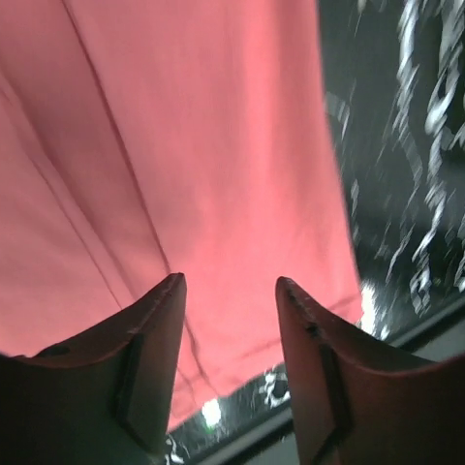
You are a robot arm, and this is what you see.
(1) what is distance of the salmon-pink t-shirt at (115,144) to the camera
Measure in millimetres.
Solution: Roughly 163 mm.
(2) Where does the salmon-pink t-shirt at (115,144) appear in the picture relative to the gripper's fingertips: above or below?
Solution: Above.
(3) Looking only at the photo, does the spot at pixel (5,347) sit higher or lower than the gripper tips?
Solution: Lower.
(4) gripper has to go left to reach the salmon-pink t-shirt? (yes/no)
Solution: Yes.
